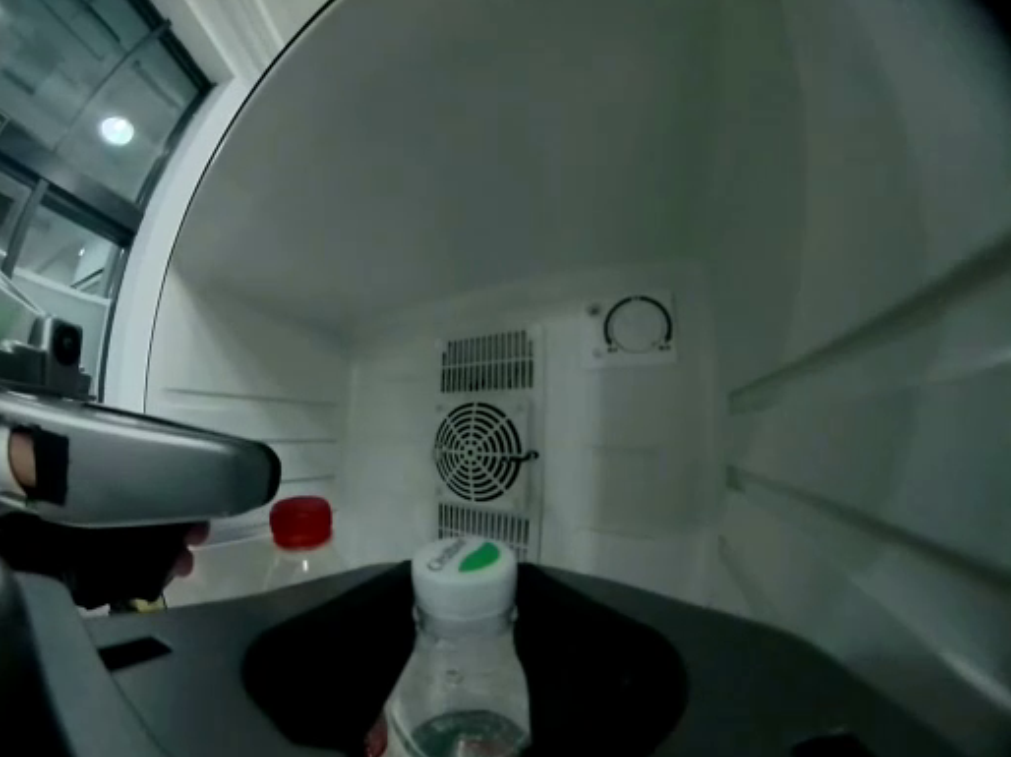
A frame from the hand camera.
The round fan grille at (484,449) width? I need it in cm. 8.2 cm.
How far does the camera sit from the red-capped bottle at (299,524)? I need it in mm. 126 mm.
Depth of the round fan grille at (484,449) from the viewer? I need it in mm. 227 mm.
